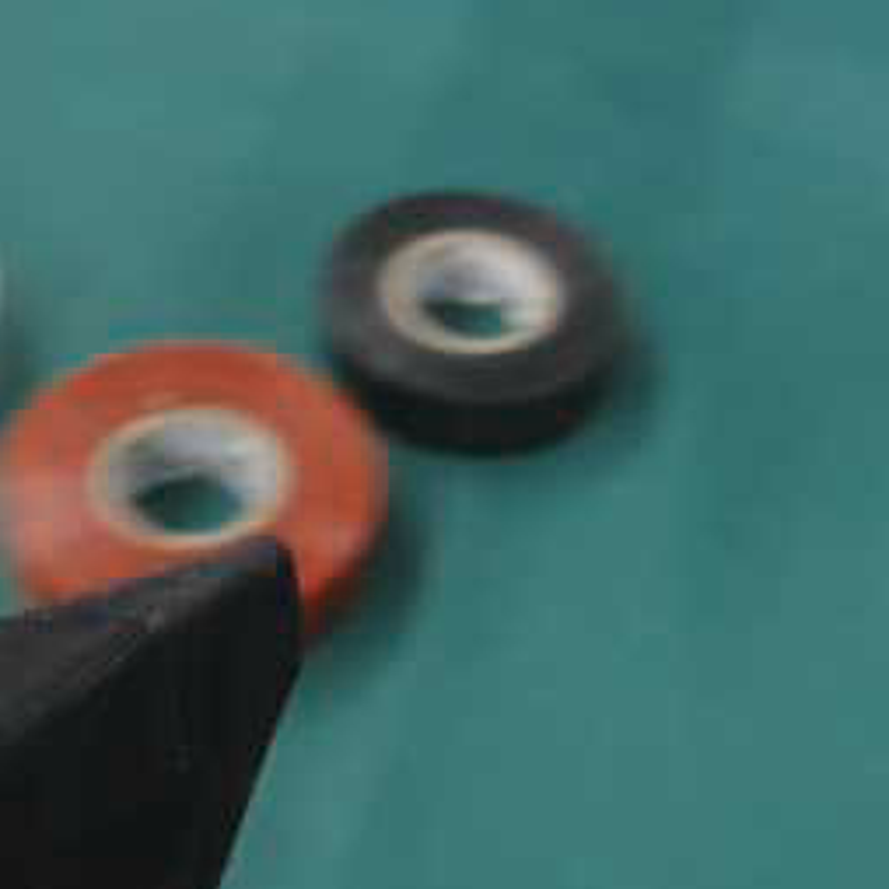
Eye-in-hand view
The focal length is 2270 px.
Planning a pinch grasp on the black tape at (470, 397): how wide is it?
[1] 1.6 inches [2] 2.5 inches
[2] 2.5 inches
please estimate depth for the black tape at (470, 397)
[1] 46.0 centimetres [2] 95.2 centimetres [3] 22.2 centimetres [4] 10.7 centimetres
[1] 46.0 centimetres
